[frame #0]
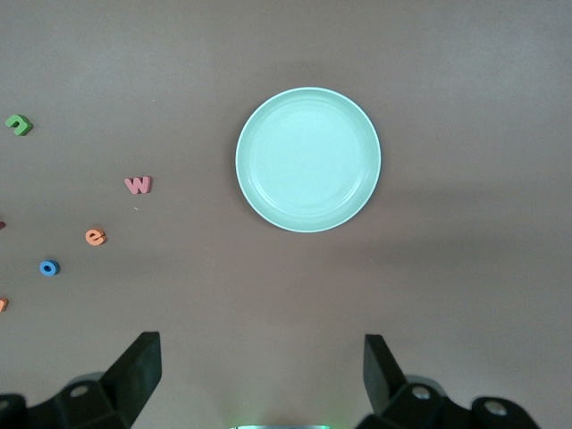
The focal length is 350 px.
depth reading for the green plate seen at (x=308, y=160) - 0.49 meters
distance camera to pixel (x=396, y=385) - 0.11 meters
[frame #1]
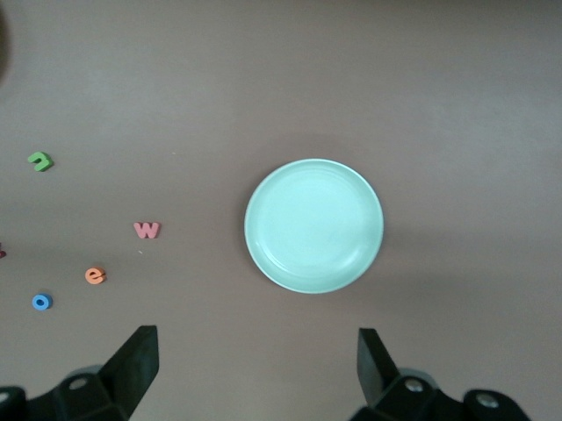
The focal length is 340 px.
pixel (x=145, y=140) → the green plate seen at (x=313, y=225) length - 0.28 meters
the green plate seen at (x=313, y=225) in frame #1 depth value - 0.51 meters
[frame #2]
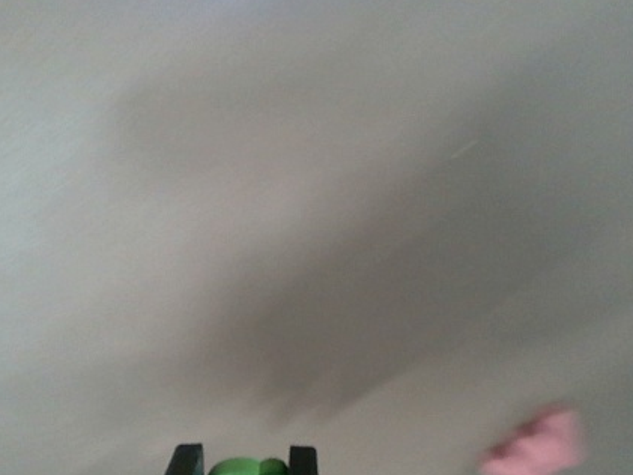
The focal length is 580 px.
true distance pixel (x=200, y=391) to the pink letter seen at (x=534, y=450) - 0.13 meters
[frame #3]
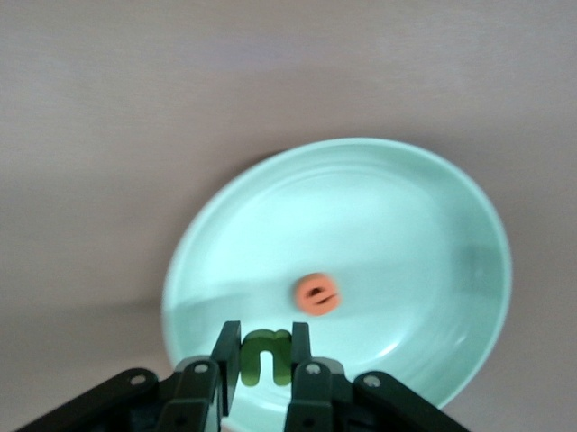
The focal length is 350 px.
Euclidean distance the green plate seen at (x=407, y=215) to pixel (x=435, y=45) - 0.10 meters
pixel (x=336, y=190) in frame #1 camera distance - 0.50 meters
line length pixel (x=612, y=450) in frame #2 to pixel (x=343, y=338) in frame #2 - 0.12 meters
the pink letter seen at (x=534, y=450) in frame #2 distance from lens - 0.22 meters
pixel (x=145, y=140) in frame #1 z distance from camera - 0.49 meters
